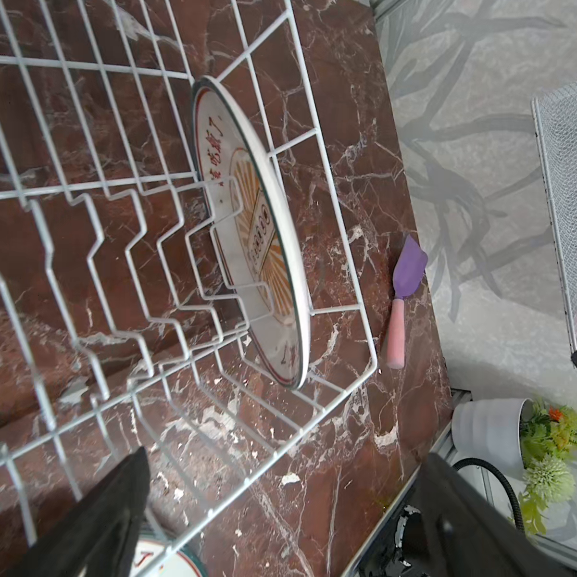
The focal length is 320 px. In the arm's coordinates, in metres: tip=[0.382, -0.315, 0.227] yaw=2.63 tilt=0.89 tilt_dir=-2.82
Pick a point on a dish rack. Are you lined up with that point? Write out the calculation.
Dish rack: at (122, 393)
Going straight down, the gripper lands at: (106, 389)
Error right in the image ≈ 0.012 m
Error up in the image ≈ -0.003 m
Image right, in the arm's axes = (cos(yaw), sin(yaw)) = (cos(2.63), sin(2.63)) = (-0.872, 0.490)
Image up, in the arm's axes = (-sin(yaw), cos(yaw)) = (-0.490, -0.872)
Move = error right × image right + error up × image up = 0.012 × (-0.872, 0.490) + (-0.003) × (-0.490, -0.872) = (-0.009, 0.008) m
Target = tip + move = (0.382, -0.315) + (-0.009, 0.008) = (0.373, -0.307) m
Length of the move = √((-0.009)² + 0.008²) = 0.012 m
Lined up (within 0.02 m)? 0.012 < 0.02, so yes
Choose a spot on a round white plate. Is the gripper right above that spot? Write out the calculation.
Round white plate: at (257, 237)
Going straight down, the gripper lands at: (106, 389)
Error right in the image ≈ 0.075 m
Error up in the image ≈ 0.107 m
Image right, in the arm's axes = (cos(yaw), sin(yaw)) = (cos(2.63), sin(2.63)) = (-0.872, 0.490)
Image up, in the arm's axes = (-sin(yaw), cos(yaw)) = (-0.490, -0.872)
Move = error right × image right + error up × image up = 0.075 × (-0.872, 0.490) + 0.107 × (-0.490, -0.872) = (-0.118, -0.057) m
Target = tip + move = (0.382, -0.315) + (-0.118, -0.057) = (0.264, -0.372) m
Length of the move = √((-0.118)² + (-0.057)²) = 0.131 m
Lined up (within 0.02 m)? 0.131 ≥ 0.02, so no
